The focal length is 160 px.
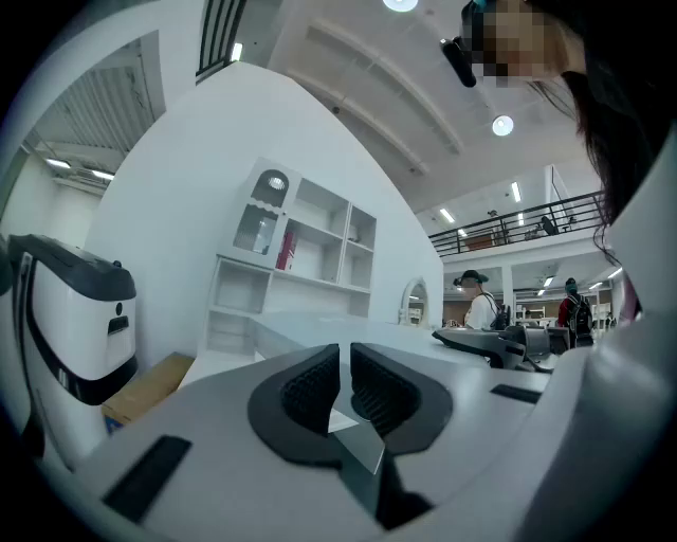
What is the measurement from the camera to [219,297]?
845 mm

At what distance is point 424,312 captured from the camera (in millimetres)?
1955

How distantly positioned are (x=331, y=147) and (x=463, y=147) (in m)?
5.065

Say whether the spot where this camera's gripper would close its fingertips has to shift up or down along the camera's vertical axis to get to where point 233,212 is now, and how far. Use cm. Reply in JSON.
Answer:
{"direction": "up", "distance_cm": 36.0}

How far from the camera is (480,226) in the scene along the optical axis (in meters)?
3.539

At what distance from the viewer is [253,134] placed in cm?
104.7

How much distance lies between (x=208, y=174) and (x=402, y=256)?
2.028 metres

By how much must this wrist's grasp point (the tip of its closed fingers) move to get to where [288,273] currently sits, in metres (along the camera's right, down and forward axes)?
(-0.293, -0.033, 0.756)

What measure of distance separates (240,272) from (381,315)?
1.284 metres

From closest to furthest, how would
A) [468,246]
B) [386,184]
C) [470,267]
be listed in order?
[386,184], [470,267], [468,246]

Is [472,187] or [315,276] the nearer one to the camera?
[315,276]

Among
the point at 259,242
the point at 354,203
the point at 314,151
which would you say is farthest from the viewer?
the point at 314,151

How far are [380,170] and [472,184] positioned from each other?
159.06 inches

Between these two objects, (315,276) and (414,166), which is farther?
(414,166)

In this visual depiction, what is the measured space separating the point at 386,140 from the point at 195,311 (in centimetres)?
580.6

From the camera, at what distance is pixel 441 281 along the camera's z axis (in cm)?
236.5

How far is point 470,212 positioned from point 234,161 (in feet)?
19.402

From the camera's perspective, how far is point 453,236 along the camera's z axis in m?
3.949

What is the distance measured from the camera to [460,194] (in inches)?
152.47

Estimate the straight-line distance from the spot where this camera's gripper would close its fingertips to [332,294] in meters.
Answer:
1.186

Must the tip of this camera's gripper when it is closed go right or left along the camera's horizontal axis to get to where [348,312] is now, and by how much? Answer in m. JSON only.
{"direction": "right", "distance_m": 0.069}

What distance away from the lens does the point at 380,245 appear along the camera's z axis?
1649 mm

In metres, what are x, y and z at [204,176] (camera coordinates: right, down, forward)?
(-0.960, -0.669, 0.841)

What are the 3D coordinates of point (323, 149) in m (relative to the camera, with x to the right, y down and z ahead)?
(-0.169, -1.246, 1.425)

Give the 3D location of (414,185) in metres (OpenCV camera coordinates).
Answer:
(2.506, -2.831, 4.732)

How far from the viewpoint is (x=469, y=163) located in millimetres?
3543

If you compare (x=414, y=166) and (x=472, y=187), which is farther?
(x=414, y=166)
